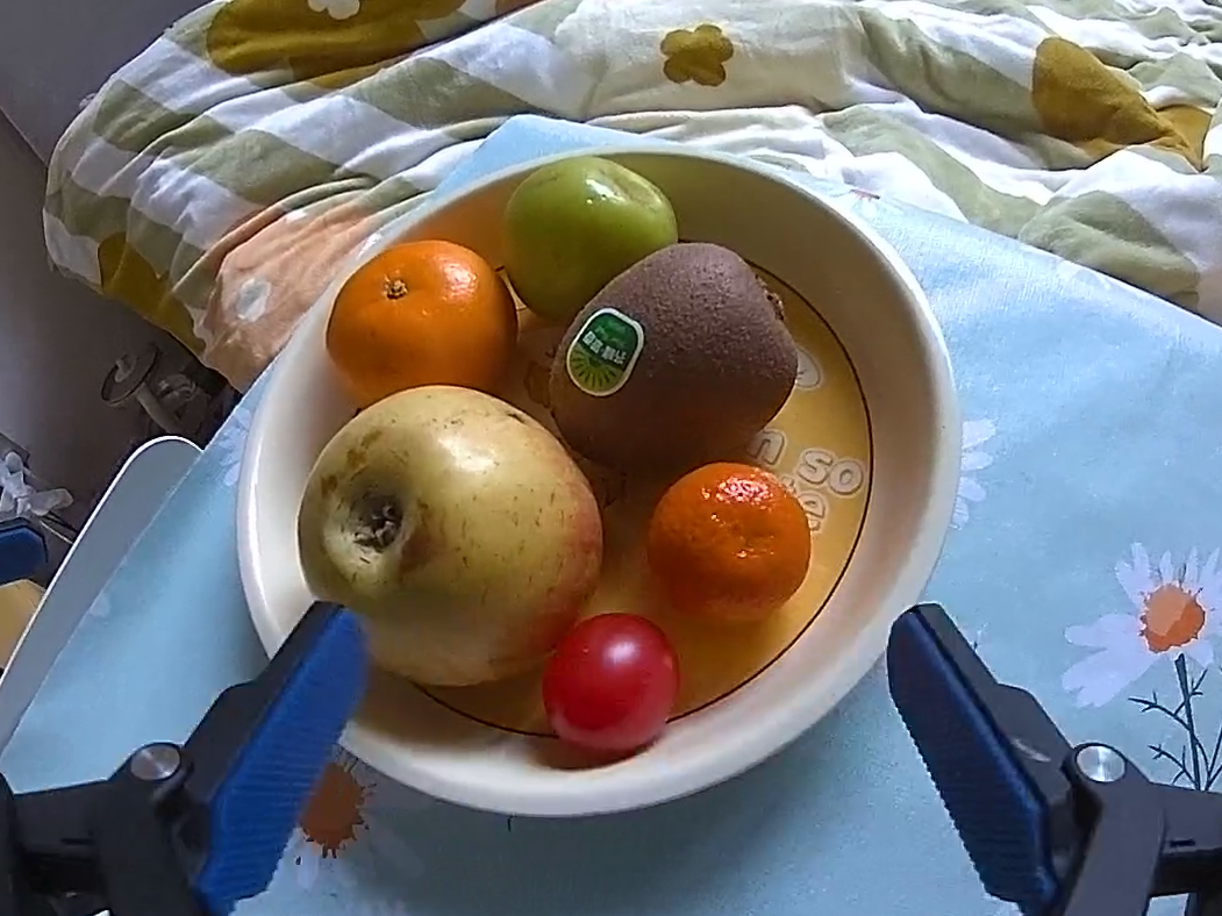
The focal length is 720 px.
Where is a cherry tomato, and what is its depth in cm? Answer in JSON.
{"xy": [611, 684], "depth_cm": 14.2}
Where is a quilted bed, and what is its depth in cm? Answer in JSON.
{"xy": [852, 13], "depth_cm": 52.8}
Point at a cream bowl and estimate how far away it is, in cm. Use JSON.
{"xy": [922, 373], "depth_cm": 16.4}
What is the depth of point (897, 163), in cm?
45.5
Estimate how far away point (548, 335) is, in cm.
22.6
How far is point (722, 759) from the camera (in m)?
0.129
